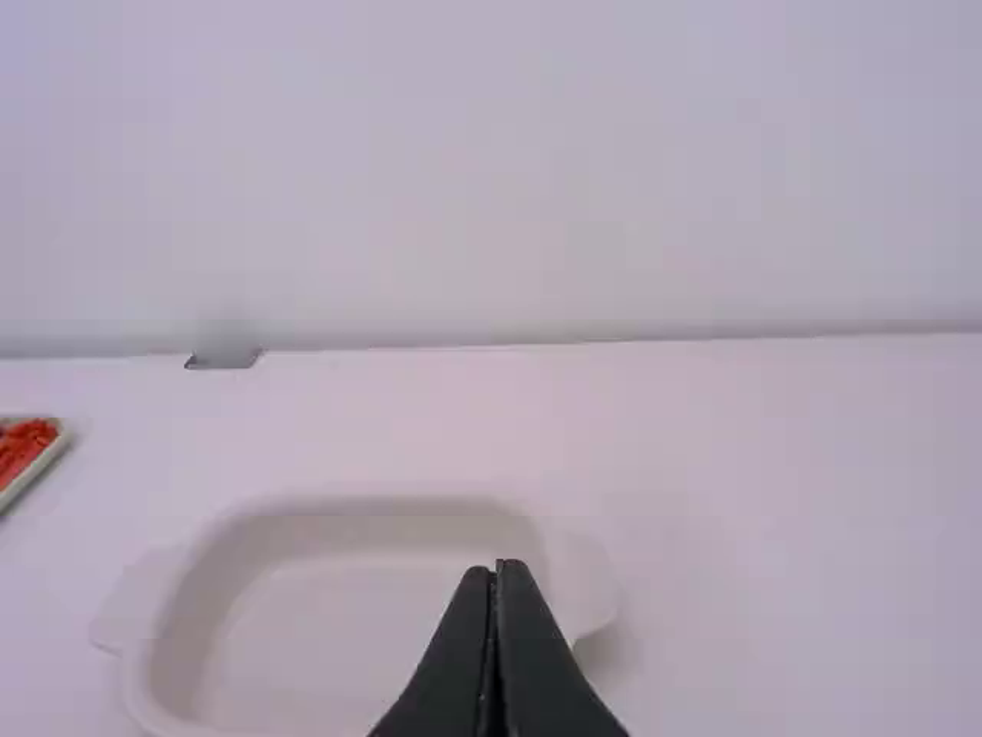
my fingertips and the white dish @ (x=292, y=625), less than 150mm apart? Return a boolean.
Answer: False
